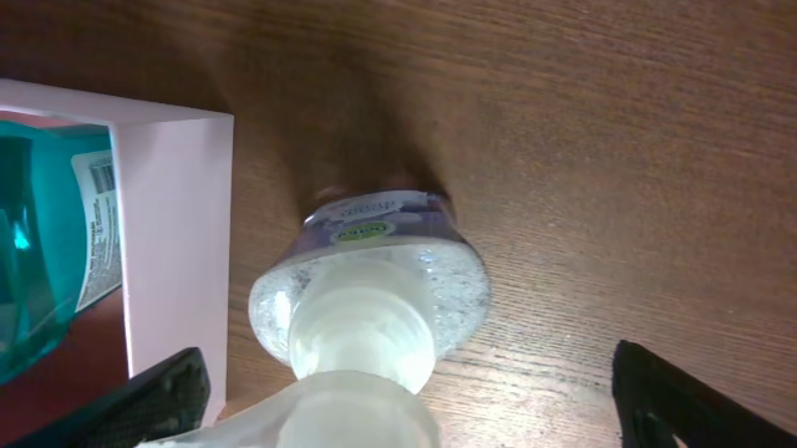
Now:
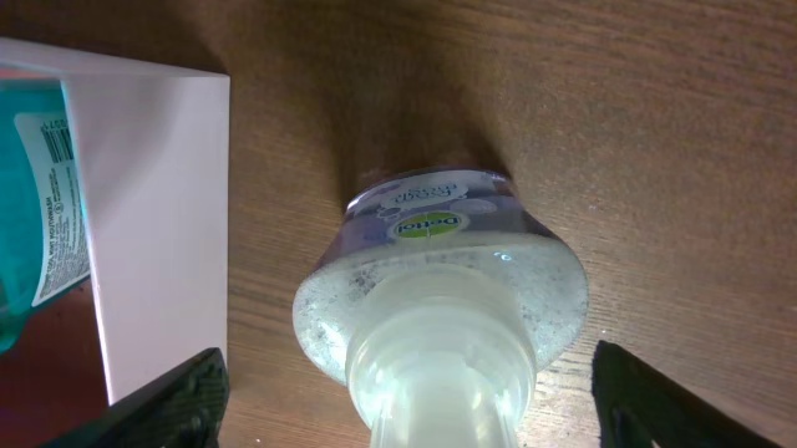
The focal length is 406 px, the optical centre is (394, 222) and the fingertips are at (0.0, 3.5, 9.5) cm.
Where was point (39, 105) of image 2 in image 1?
[83, 148]
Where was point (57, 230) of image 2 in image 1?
[97, 249]
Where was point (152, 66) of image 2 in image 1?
[172, 108]
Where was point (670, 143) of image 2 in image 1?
[614, 169]
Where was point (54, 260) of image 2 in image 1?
[92, 274]
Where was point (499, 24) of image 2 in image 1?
[465, 71]
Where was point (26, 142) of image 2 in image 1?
[79, 177]
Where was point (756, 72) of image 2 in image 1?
[678, 111]
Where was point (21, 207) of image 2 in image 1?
[68, 231]
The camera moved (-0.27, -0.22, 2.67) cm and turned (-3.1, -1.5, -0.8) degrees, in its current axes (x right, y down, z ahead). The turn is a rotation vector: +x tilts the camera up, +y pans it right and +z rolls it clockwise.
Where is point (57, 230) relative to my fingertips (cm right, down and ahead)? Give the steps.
Match in image 1: (97, 249)
Lens distortion: small
With the camera's turn undone = (97, 249) rotated by (3.1, 1.5, 0.8) degrees = (113, 223)
Disparity in x = 113 - 57 = 56 px
Pixels from centre = 113 - 394 = -281 px
Depth = (focal length * move right - pixels from centre * move ahead) / disparity = (406 * (-0.27) - (-281) * 2.67) / 56 = (-109.62 - (-750.27)) / 56 = 640.65 / 56 = 11.4 cm
Right of the camera = (x - centre x) * depth / focal length = (57 - 394) * 11.4 / 406 = -9.5 cm
Down from the camera = (y - centre y) * depth / focal length = (230 - 222) * 11.4 / 406 = 0.2 cm
From the fingertips = (right, down, depth) - fingertips = (-9.5, 0.2, 11.4) - (0.0, 3.5, 9.5) = (-9.5, -3.3, 1.9) cm
Between the fingers? no
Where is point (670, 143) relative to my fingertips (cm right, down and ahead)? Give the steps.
Match in image 1: (614, 169)
Lens distortion: small
With the camera's turn undone = (614, 169) rotated by (3.1, 1.5, 0.8) degrees = (631, 149)
Disparity in x = 631 - 670 = -39 px
Pixels from centre = 631 - 394 = 237 px
Depth = (focal length * move right - pixels from centre * move ahead) / disparity = (406 * (-0.27) - 237 * 2.67) / (-39) = (-109.62 - 632.79) / (-39) = -742.41 / (-39) = 19.0 cm
Right of the camera = (x - centre x) * depth / focal length = (670 - 394) * 19.0 / 406 = 12.9 cm
Down from the camera = (y - centre y) * depth / focal length = (143 - 222) * 19.0 / 406 = -3.7 cm
From the fingertips = (right, down, depth) - fingertips = (12.9, -3.7, 19.0) - (0.0, 3.5, 9.5) = (12.9, -7.2, 9.5) cm
Between the fingers? no
